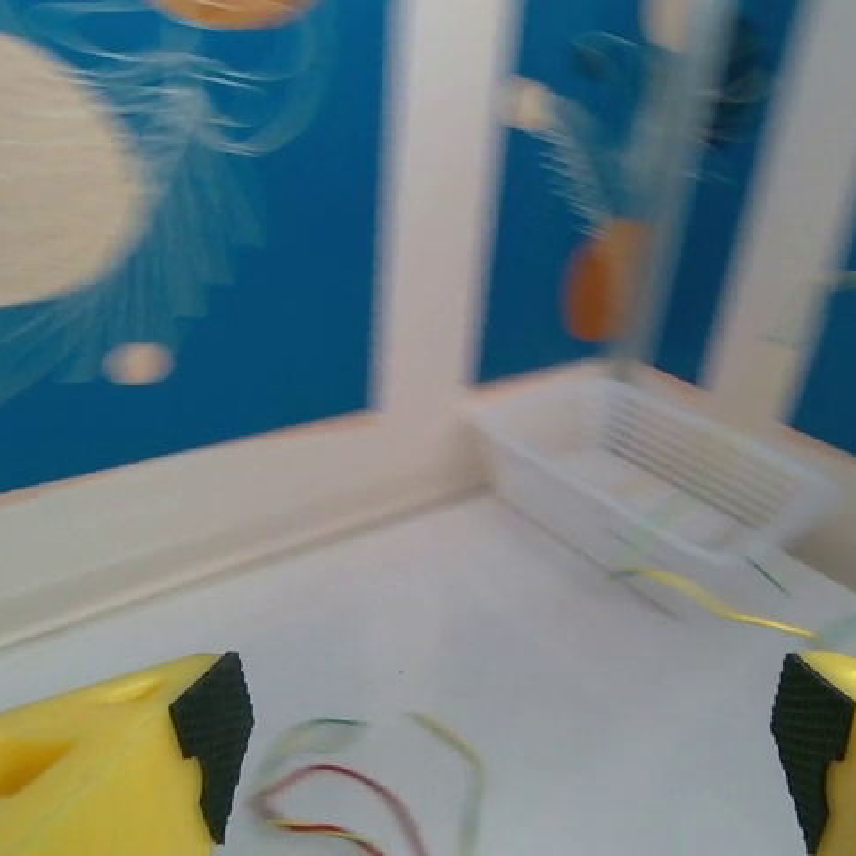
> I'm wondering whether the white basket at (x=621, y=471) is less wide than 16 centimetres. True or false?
False
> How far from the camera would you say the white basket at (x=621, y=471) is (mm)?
The white basket at (x=621, y=471) sits about 925 millimetres away.
